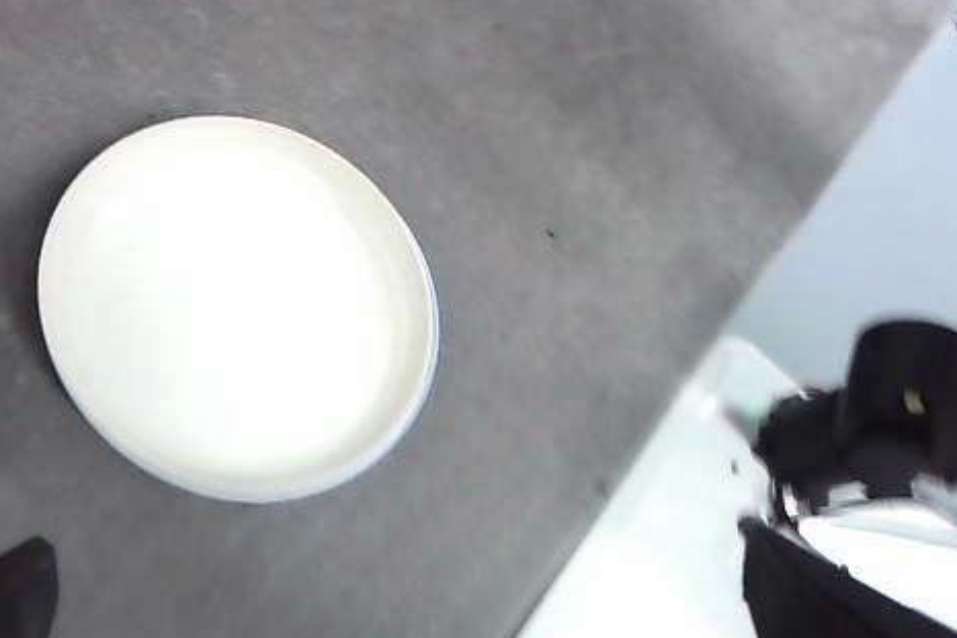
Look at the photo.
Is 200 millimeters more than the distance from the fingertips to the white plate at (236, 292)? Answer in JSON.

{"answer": false}

